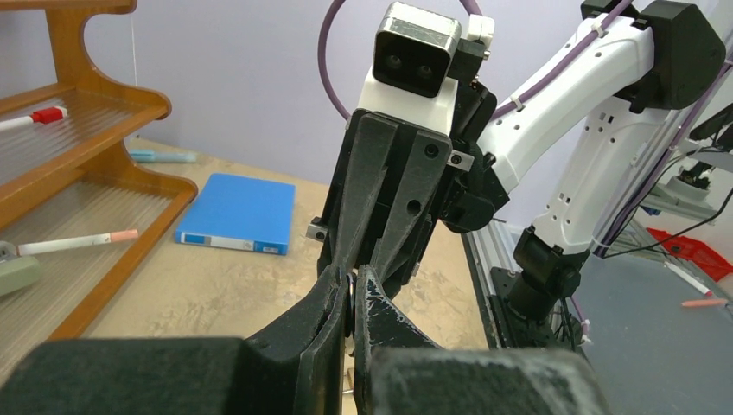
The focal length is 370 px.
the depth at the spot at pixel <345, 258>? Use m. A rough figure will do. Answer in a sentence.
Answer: The spot at pixel <345, 258> is at a depth of 0.19 metres.
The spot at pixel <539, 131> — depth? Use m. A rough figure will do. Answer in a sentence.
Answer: The spot at pixel <539, 131> lies at roughly 0.34 metres from the camera.
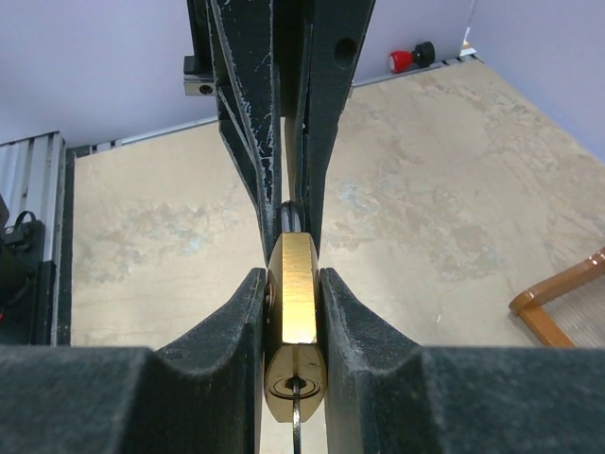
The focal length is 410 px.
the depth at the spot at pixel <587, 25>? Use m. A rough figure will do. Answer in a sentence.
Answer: The spot at pixel <587, 25> is at a depth of 0.53 metres.
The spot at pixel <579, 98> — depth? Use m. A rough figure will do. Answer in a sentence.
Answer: The spot at pixel <579, 98> lies at roughly 0.57 metres from the camera.
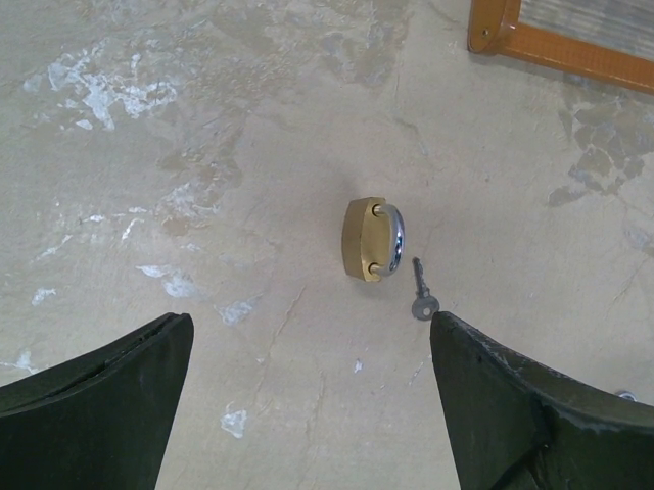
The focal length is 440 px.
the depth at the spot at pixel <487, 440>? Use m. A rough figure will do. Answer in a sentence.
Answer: The spot at pixel <487, 440> is at a depth of 0.09 metres.
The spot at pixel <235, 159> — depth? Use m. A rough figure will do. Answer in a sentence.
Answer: The spot at pixel <235, 159> lies at roughly 0.27 metres from the camera.
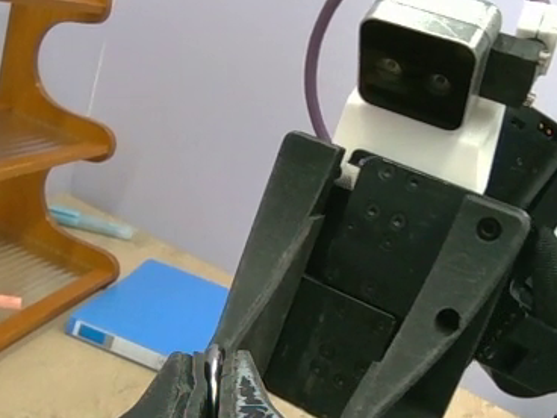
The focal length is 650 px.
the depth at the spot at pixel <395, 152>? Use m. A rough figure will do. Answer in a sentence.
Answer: The spot at pixel <395, 152> is at a depth of 0.24 metres.
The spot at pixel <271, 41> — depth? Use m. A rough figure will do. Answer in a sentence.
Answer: The spot at pixel <271, 41> lies at roughly 0.82 metres from the camera.
